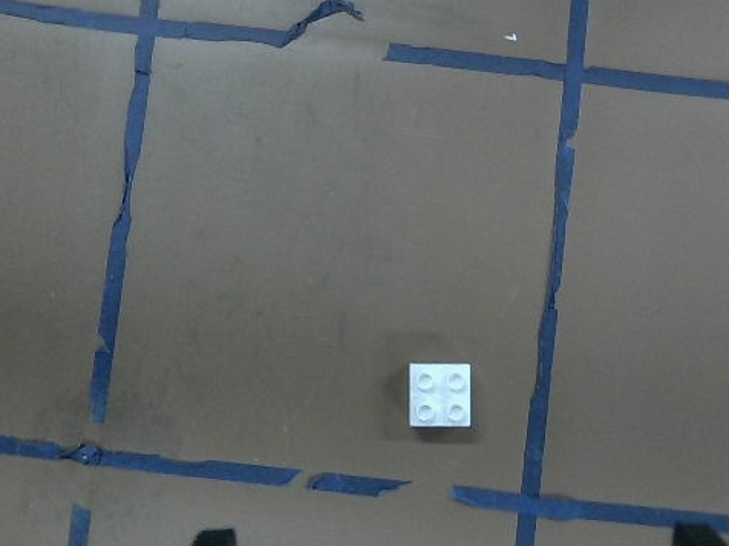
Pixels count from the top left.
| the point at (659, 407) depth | 15 inches |
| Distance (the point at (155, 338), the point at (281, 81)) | 6 inches |
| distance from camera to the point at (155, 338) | 15 inches |
